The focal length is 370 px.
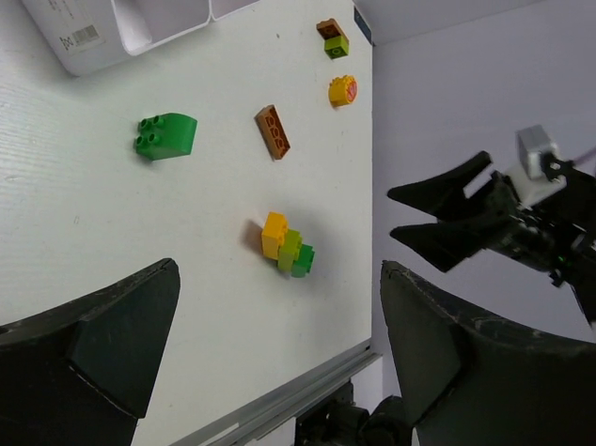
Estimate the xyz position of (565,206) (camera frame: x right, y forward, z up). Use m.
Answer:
(0.295, 0.409, 0.019)

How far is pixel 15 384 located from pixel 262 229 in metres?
0.407

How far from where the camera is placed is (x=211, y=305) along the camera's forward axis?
0.387 m

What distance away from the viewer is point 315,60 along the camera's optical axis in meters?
0.606

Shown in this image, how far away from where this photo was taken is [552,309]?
2.296ft

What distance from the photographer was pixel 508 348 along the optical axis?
0.062m

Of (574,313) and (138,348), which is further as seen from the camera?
(574,313)

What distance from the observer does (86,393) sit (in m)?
0.082

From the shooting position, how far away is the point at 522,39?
762 millimetres

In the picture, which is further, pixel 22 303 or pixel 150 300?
pixel 22 303

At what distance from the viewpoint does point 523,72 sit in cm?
75.6

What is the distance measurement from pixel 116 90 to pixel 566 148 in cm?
78.0

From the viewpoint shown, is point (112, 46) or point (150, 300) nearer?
point (150, 300)

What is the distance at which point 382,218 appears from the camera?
87.1 cm

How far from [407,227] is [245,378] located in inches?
10.15

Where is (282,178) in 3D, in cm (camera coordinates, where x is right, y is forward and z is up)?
(-2.2, 51.2, 6.1)

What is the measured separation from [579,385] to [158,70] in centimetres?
36.7

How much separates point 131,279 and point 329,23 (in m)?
0.612

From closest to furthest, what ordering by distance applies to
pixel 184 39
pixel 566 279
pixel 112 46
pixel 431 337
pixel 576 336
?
pixel 431 337 → pixel 112 46 → pixel 184 39 → pixel 566 279 → pixel 576 336

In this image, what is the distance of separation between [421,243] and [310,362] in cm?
27.7

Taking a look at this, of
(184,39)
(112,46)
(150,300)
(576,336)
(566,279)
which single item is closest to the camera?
(150,300)

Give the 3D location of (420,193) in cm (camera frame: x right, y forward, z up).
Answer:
(15.1, 45.8, 3.6)

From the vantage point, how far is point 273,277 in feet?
1.594
